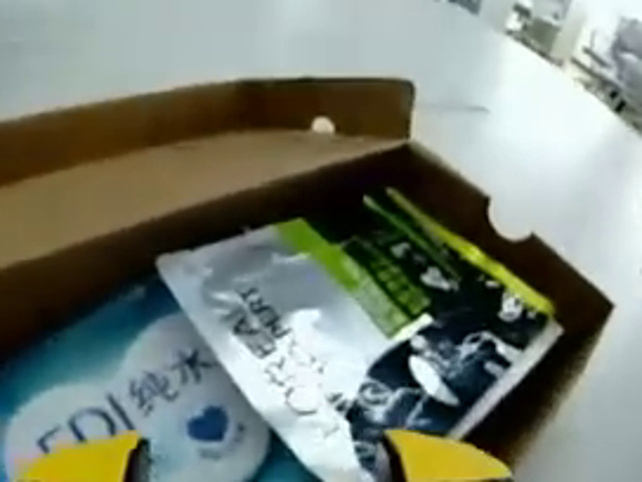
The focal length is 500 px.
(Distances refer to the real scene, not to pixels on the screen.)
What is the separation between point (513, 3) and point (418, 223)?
4.616m

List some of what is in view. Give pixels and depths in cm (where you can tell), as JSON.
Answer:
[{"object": "open shoe box", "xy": [86, 190]}, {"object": "blue wipes pack", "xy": [97, 412], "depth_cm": 16.2}]

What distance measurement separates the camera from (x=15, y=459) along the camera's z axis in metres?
0.143

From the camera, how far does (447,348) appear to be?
202 mm

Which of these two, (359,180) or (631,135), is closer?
(359,180)

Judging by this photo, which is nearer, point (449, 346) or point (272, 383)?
point (272, 383)

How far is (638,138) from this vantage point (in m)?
0.787

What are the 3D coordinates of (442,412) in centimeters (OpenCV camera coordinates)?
(4.7, 6.4, 17.8)

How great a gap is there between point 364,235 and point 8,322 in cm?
16.3

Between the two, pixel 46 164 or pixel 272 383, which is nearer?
pixel 272 383

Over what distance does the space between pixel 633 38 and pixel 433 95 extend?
4.188 m

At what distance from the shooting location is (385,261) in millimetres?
229

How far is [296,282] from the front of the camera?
19.9 cm

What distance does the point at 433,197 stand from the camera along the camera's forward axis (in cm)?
28.0

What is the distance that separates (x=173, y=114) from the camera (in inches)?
13.33

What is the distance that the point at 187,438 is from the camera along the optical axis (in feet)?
0.535

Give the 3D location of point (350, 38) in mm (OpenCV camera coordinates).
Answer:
(47, -292, 688)

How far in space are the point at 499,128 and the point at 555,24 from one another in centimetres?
449.3
